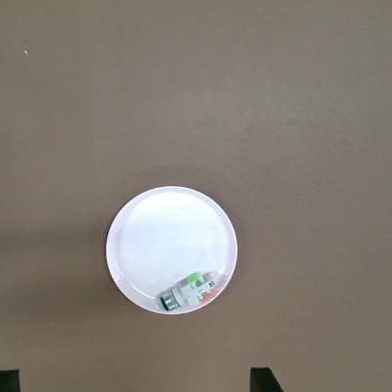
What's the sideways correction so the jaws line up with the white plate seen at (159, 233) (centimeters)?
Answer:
1.4 centimeters right.
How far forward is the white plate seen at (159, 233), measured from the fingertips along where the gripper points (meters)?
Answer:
0.401 meters.
